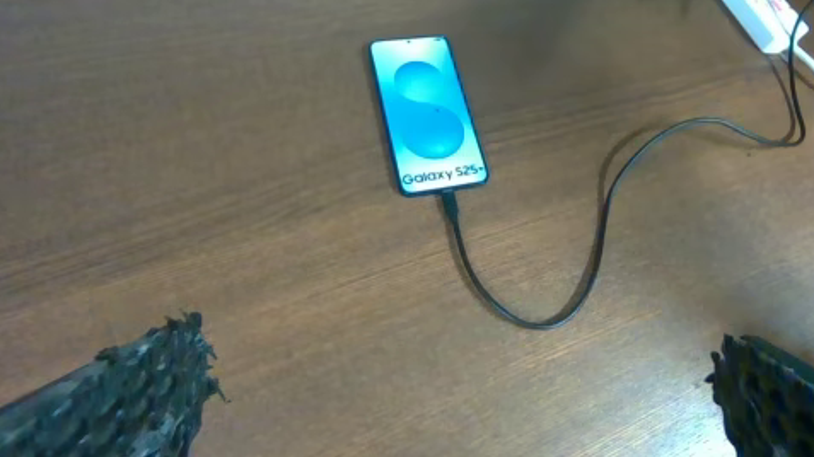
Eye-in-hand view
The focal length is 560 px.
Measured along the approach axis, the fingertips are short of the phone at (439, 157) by 14 inches.
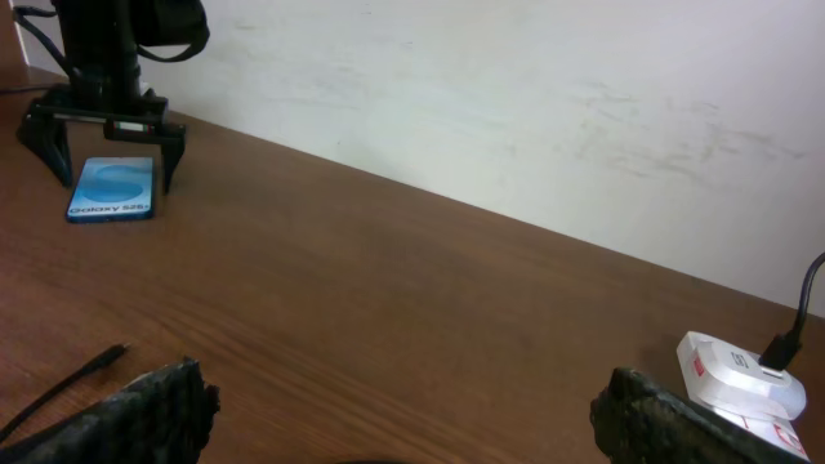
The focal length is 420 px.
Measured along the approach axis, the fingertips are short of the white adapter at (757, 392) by 7 inches.
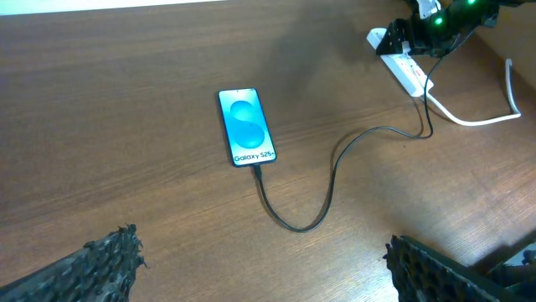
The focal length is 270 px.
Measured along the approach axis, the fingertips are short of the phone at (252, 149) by 14 inches.
